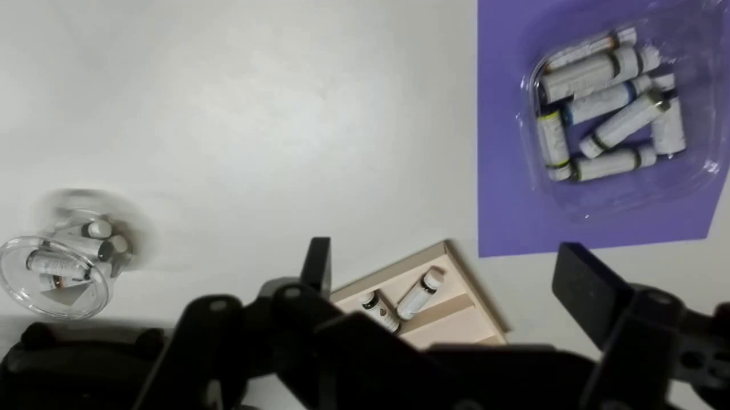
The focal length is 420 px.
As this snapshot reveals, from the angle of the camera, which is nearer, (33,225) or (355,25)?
(355,25)

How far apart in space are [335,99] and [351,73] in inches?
1.20

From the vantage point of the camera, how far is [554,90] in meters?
0.357

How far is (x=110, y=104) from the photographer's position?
43.0 centimetres

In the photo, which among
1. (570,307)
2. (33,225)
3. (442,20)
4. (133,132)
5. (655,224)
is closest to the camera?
(570,307)

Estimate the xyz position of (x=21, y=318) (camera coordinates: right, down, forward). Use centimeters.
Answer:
(-48.7, 15.7, 59.1)

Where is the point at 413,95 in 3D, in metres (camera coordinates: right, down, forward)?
(0.046, -0.111, 0.416)

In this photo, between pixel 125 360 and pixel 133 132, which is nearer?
pixel 133 132

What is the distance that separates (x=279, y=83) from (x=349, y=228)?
7.19 inches

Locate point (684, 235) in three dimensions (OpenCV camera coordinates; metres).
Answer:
(0.370, 0.033, 0.489)

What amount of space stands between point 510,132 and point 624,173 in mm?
137

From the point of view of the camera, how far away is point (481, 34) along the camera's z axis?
0.385 meters

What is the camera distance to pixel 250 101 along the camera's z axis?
0.424 m

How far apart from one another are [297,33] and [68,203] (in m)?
0.344

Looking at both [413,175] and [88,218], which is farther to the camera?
[88,218]

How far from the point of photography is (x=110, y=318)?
592mm

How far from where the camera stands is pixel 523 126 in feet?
1.402

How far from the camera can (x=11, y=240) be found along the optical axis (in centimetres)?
51.2

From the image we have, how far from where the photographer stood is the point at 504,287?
0.537 m

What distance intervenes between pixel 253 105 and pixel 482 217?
28.0cm

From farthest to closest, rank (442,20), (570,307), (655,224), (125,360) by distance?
(125,360) > (655,224) > (442,20) > (570,307)

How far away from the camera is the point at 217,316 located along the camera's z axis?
0.103m

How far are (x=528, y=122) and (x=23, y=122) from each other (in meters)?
0.528
